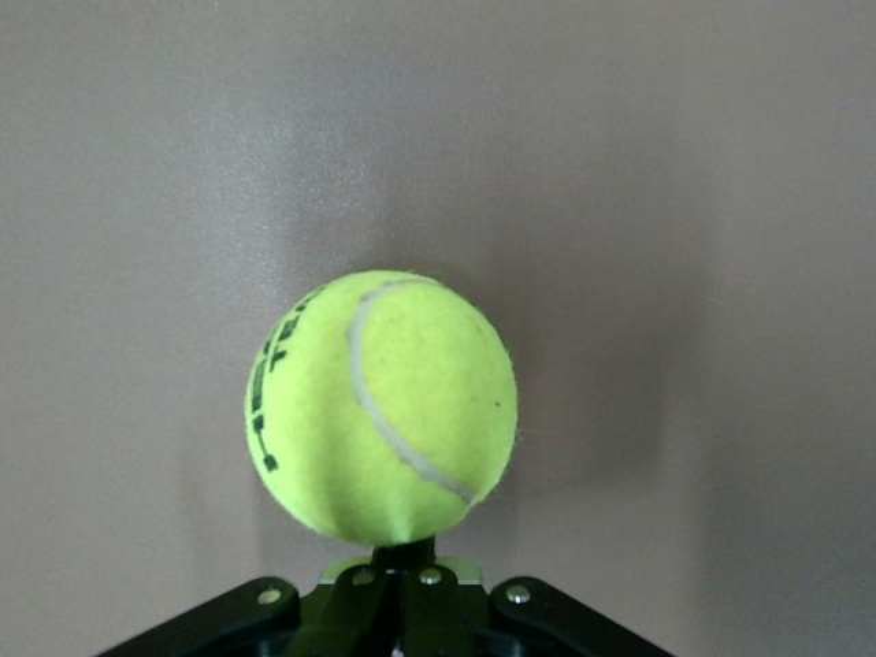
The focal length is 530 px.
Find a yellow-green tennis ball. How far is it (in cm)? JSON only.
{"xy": [381, 390], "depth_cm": 10.5}
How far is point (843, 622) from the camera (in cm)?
18.1
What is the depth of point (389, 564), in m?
0.127
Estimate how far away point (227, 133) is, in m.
0.149
